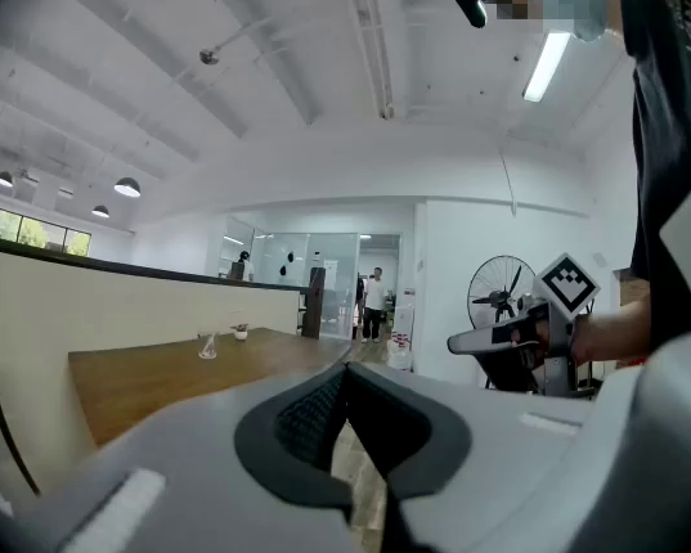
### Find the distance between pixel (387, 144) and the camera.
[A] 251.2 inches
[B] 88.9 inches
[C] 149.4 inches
[B]

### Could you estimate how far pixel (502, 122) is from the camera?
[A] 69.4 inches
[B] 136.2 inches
[A]

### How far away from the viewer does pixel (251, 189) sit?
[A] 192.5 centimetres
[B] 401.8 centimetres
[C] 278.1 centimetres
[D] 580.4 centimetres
[C]

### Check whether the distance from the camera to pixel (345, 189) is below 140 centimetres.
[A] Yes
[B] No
[B]

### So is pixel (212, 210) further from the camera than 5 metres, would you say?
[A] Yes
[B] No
[B]

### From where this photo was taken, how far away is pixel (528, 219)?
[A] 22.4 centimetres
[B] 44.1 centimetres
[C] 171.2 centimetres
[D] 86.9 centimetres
[C]

